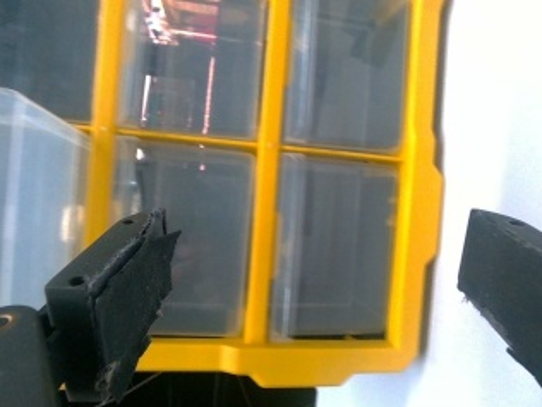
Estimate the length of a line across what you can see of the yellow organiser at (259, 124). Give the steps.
Real size ≈ 21.5 cm
Edges: (88, 193), (439, 193)
Size in the image = 439 - 88 = 351 px
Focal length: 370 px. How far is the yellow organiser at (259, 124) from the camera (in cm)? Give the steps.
Depth = focal length × real size / size in the image = 370 × 21.5 / 351 = 22.7 cm
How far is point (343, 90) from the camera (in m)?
0.240
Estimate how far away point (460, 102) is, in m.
0.232
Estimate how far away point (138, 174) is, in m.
0.216
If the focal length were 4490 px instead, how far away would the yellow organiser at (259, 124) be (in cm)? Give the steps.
Depth = focal length × real size / size in the image = 4490 × 21.5 / 351 = 275.0 cm
